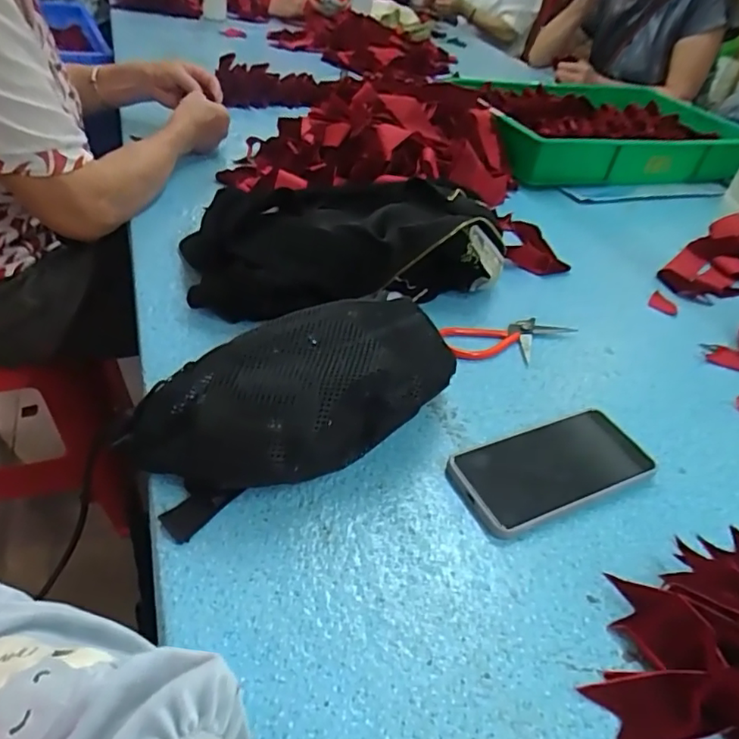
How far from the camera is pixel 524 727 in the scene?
310 millimetres

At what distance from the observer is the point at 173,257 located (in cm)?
64.4

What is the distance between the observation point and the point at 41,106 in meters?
0.55

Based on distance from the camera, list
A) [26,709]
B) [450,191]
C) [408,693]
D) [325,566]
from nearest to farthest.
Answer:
1. [26,709]
2. [408,693]
3. [325,566]
4. [450,191]

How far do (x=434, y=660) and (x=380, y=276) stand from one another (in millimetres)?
349

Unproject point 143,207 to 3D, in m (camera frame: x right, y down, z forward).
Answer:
(-0.273, -0.196, 0.678)

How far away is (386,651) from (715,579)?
0.22 meters

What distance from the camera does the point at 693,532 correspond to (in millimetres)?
425

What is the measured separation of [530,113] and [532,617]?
940 millimetres

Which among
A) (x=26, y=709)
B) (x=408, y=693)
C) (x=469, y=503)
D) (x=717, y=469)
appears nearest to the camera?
(x=26, y=709)

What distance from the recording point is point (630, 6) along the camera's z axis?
138.4 centimetres

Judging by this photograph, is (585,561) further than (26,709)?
Yes

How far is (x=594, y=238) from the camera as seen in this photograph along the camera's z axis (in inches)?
31.50

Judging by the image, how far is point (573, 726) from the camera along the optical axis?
0.31 m

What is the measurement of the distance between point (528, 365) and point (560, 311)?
11.4cm

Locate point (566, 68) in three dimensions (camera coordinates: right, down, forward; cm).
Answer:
(48.2, -73.6, 137.2)

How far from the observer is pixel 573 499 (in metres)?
0.42

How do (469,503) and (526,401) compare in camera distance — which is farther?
(526,401)

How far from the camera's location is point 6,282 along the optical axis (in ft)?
2.31

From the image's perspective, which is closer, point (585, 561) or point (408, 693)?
point (408, 693)

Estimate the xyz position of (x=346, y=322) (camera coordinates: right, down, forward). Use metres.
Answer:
(-0.018, -0.036, 0.433)

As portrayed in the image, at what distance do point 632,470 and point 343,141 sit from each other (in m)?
0.54

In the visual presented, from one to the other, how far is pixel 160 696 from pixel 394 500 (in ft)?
0.73
